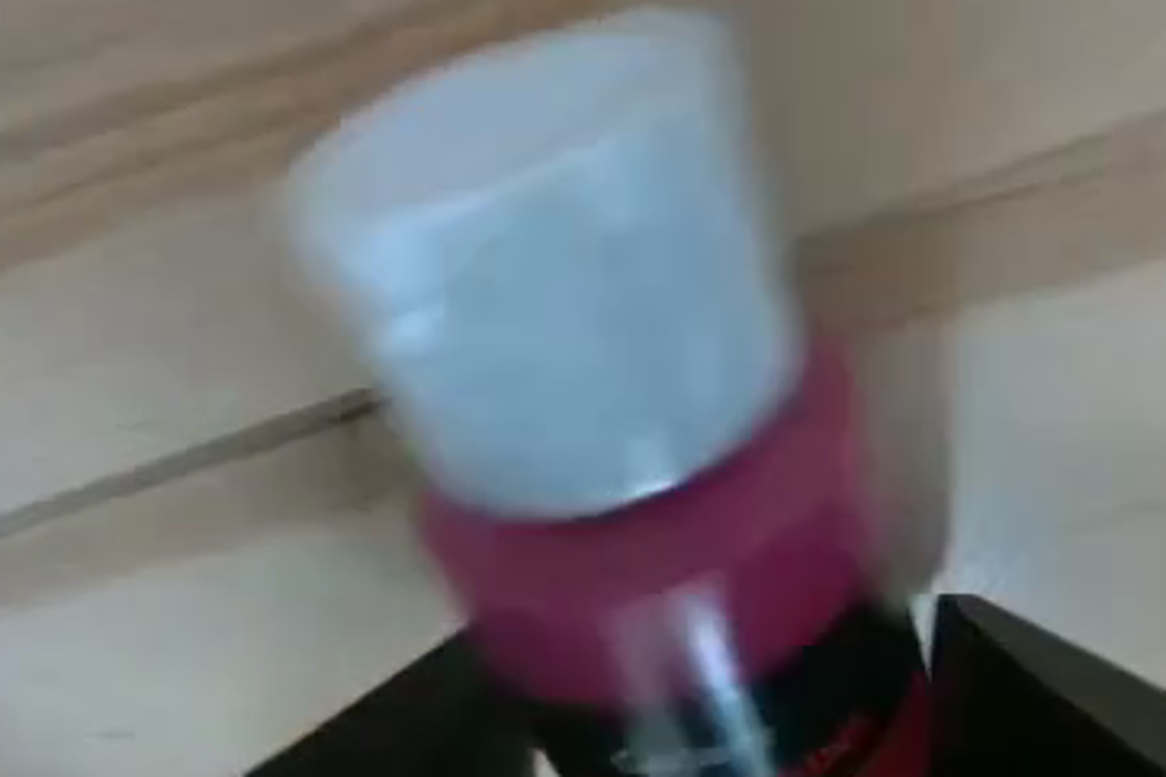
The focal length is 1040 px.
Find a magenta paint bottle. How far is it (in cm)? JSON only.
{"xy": [531, 229], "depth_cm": 6.3}
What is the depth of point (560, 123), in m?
0.064
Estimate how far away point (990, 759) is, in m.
0.091
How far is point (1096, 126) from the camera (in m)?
0.085
